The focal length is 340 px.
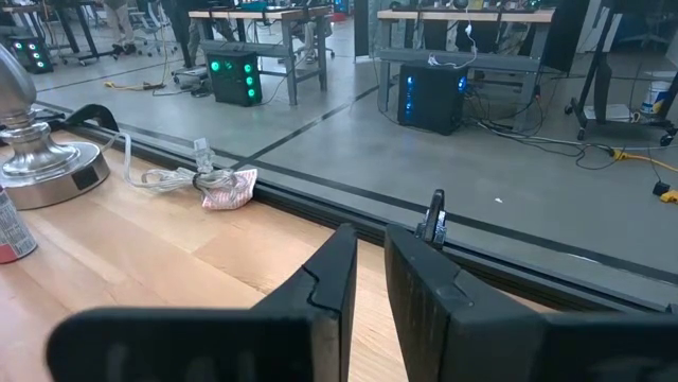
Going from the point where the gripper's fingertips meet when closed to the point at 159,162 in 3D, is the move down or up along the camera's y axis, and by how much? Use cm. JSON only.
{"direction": "up", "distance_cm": 6.2}

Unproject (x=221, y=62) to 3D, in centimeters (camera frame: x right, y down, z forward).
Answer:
(-103.4, -115.4, 303.5)

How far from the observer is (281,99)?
125.18 inches

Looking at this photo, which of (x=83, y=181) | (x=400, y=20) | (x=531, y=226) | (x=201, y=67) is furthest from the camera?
(x=201, y=67)

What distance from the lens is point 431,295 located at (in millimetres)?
66

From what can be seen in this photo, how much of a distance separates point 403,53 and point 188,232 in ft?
8.136

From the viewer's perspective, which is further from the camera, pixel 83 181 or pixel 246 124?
pixel 246 124

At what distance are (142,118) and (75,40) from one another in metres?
2.395

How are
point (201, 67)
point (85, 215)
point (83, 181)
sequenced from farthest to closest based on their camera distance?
point (201, 67) > point (83, 181) > point (85, 215)

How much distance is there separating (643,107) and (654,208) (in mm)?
1055

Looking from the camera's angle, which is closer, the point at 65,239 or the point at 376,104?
the point at 65,239

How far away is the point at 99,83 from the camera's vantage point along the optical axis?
3677 millimetres

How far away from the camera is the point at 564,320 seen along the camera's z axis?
3.6 cm

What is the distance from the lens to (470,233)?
4.880 feet

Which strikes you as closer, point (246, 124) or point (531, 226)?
point (531, 226)

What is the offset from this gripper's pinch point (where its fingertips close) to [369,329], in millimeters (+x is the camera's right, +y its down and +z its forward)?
(13, 85, 153)

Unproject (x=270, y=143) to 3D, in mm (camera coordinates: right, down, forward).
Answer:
(-463, -332, 2344)

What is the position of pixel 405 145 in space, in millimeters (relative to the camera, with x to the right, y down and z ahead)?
(436, -308, 2271)

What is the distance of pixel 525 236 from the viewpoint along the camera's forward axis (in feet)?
4.799

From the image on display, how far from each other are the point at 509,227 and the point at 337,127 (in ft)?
4.702

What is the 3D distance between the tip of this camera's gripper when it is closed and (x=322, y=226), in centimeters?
26.1

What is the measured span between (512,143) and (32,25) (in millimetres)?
4901

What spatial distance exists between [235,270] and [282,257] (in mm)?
44

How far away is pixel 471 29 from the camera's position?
2363 mm

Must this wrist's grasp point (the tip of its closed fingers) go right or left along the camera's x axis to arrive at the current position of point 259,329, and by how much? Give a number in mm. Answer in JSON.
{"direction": "left", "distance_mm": 19}

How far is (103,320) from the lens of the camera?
3.5 cm

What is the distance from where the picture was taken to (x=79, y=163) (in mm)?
442
